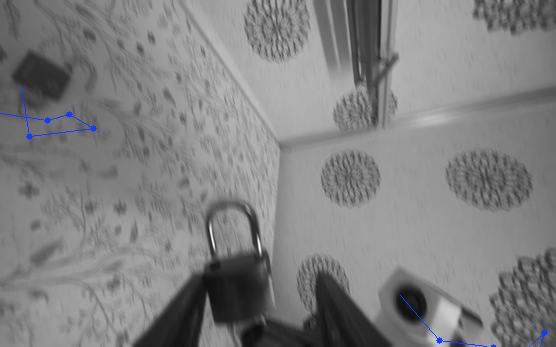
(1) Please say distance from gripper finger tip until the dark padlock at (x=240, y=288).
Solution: 11 millimeters.
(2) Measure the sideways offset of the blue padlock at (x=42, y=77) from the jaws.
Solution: Left by 246 millimeters.
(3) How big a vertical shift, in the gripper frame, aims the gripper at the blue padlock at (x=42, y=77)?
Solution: Up by 80 millimeters.
